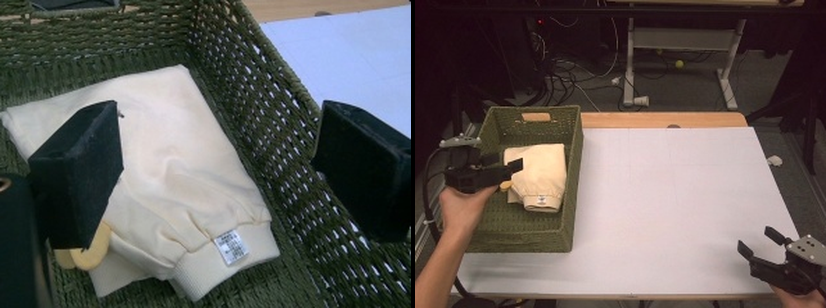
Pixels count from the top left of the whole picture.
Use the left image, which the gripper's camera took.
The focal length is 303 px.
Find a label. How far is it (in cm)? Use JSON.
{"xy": [231, 247], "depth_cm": 21.7}
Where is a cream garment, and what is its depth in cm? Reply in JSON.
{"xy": [159, 176], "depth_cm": 24.6}
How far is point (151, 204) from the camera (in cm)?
22.0
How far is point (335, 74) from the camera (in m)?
0.422
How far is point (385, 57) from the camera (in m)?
0.467
